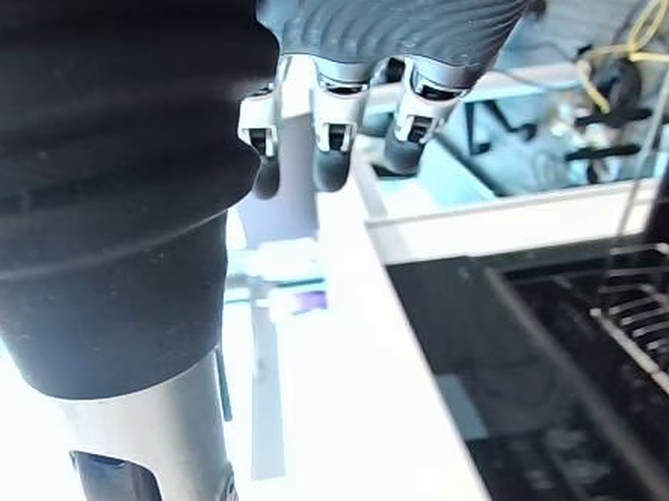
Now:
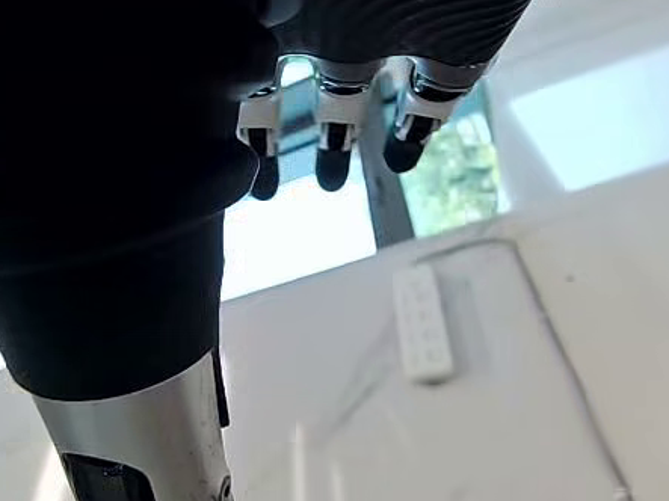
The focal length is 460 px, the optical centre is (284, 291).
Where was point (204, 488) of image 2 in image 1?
on the gripper
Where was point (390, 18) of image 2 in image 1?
on the gripper
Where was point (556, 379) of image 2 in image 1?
out of view
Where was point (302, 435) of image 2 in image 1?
out of view
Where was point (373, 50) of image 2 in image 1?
on the gripper
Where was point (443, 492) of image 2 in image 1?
out of view
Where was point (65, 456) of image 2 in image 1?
on the gripper
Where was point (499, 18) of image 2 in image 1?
on the gripper
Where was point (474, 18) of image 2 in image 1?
on the gripper
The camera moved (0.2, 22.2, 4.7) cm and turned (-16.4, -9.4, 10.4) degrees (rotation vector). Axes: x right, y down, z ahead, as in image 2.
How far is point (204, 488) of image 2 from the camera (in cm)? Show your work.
Match in image 1: it moves with the camera, so can't triangulate
Depth: about 7.0 cm
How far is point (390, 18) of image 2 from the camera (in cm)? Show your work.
Match in image 1: it moves with the camera, so can't triangulate
Depth: about 7.4 cm
